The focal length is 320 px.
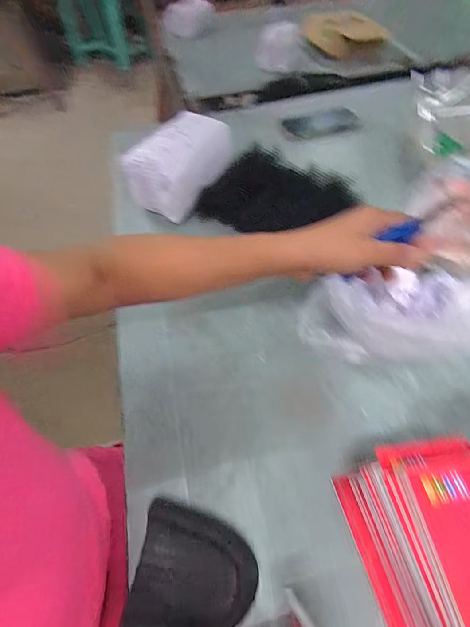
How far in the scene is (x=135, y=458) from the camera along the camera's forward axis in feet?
1.18

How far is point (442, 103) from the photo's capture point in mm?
653

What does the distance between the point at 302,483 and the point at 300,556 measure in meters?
0.06

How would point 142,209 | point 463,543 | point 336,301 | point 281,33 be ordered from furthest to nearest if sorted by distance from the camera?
point 281,33 > point 142,209 > point 336,301 > point 463,543

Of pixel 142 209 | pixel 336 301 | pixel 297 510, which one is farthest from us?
pixel 142 209

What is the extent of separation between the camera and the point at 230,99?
4.424ft

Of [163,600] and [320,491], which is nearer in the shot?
[163,600]

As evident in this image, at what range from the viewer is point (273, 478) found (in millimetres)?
339

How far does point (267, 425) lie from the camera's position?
0.37 m

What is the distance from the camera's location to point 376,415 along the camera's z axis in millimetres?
370

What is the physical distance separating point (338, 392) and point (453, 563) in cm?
17.7

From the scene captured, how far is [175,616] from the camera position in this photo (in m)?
0.27

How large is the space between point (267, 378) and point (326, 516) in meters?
0.15

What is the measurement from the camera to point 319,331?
423 millimetres

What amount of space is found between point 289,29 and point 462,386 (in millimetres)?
1793

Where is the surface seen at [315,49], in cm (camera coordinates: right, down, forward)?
(37.1, -121.2, 148.2)

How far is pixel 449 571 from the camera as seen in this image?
22.7 centimetres

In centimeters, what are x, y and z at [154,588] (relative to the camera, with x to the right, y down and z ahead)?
(-6.9, 23.7, 27.9)

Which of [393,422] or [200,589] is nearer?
[200,589]

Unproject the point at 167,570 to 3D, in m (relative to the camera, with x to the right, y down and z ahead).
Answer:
(-0.060, 0.229, 0.288)

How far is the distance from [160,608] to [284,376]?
0.25m

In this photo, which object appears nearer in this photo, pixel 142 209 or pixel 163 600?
pixel 163 600

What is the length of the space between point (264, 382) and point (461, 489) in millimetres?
212
